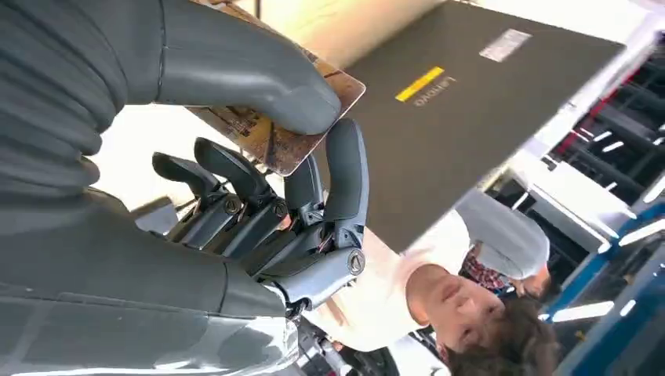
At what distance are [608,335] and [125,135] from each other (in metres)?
4.82

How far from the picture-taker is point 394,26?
47.3cm

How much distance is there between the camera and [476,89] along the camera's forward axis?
0.38m

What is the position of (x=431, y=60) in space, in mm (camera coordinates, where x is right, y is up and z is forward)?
(126, 165, 430)

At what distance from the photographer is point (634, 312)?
356.1 cm

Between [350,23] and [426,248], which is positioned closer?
[350,23]

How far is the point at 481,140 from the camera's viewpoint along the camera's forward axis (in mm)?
337

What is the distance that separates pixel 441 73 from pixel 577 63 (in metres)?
0.14

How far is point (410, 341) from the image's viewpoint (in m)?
1.95

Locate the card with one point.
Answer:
[271,132]

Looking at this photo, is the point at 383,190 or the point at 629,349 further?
the point at 629,349

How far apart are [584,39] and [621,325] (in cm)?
453.6

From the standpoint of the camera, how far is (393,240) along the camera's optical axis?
0.981 ft

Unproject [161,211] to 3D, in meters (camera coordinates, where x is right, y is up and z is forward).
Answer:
(-0.209, -0.026, 0.412)

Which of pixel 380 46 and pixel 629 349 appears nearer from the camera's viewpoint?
pixel 380 46

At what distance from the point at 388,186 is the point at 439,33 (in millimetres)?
261

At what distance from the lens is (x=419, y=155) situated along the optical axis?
0.35 metres

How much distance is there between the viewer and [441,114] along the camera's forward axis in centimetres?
37.1
